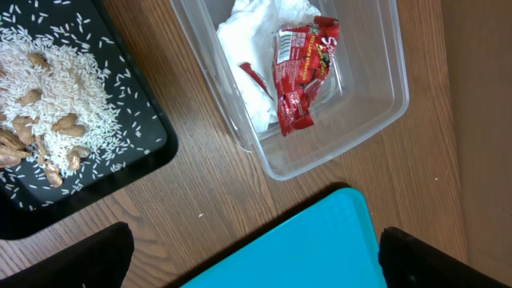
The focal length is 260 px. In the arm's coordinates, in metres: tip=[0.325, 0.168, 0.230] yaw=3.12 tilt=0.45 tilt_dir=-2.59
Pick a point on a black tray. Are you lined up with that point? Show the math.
Black tray: pixel (49, 205)
Where the gripper would land: (182, 133)
Offset right in the picture ≈ -0.143 m
Offset up in the picture ≈ -0.070 m
Picture right, in the arm's axes = (cos(yaw), sin(yaw)) = (cos(3.12), sin(3.12)) = (-1.000, 0.022)
Picture up, in the arm's axes = (-sin(yaw), cos(yaw)) = (-0.022, -1.000)
Move = offset right × picture right + offset up × picture up = -0.143 × (-1.000, 0.022) + (-0.070) × (-0.022, -1.000) = (0.145, 0.067) m
Goal = tip + move = (0.325, 0.168) + (0.145, 0.067) = (0.470, 0.235) m
Length of the move = √(0.145² + 0.067²) = 0.160 m
Lined up (within 0.02 m)? 0.160 ≥ 0.02, so no
